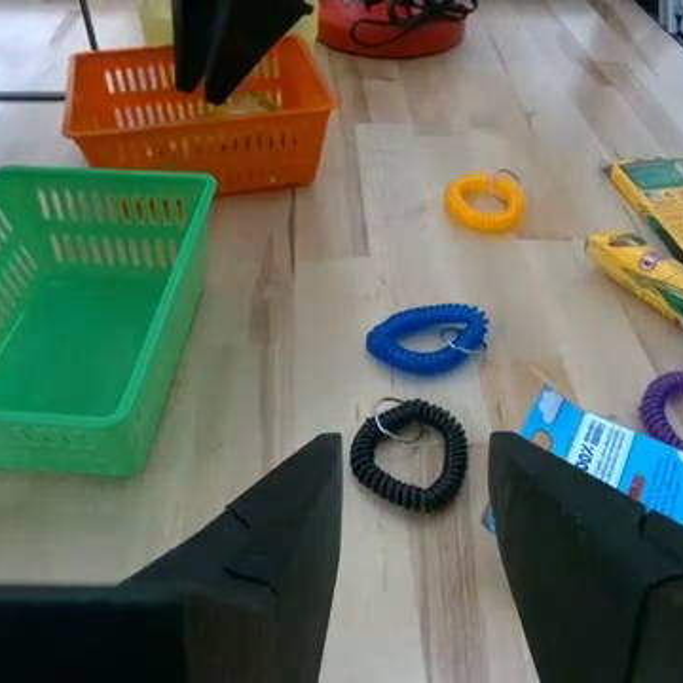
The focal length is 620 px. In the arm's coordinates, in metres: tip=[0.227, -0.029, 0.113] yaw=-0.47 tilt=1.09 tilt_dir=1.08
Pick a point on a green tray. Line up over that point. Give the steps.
Green tray: pixel (2, 369)
Where the gripper would land: (385, 668)
Offset right in the image ≈ -0.175 m
Offset up in the image ≈ 0.126 m
Image right, in the arm's axes = (cos(yaw), sin(yaw)) = (cos(-0.47), sin(-0.47)) = (0.892, -0.453)
Image up, in the arm's axes = (-sin(yaw), cos(yaw)) = (0.453, 0.892)
Move = offset right × image right + offset up × image up = -0.175 × (0.892, -0.453) + 0.126 × (0.453, 0.892) = (-0.099, 0.192) m
Target = tip + move = (0.227, -0.029) + (-0.099, 0.192) = (0.128, 0.163) m
Distance to move = √((-0.099)² + 0.192²) = 0.216 m
Lined up before moving (within 0.02 m)? 0.216 ≥ 0.02, so no
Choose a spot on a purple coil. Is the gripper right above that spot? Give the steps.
Purple coil: pixel (676, 382)
Where the gripper would land: (385, 668)
Offset right in the image ≈ 0.141 m
Offset up in the image ≈ 0.123 m
Image right, in the arm's axes = (cos(yaw), sin(yaw)) = (cos(-0.47), sin(-0.47)) = (0.892, -0.453)
Image up, in the arm's axes = (-sin(yaw), cos(yaw)) = (0.453, 0.892)
Move = offset right × image right + offset up × image up = 0.141 × (0.892, -0.453) + 0.123 × (0.453, 0.892) = (0.181, 0.046) m
Target = tip + move = (0.227, -0.029) + (0.181, 0.046) = (0.408, 0.017) m
Distance to move = √(0.181² + 0.046²) = 0.187 m
Lined up (within 0.02 m)? 0.187 ≥ 0.02, so no
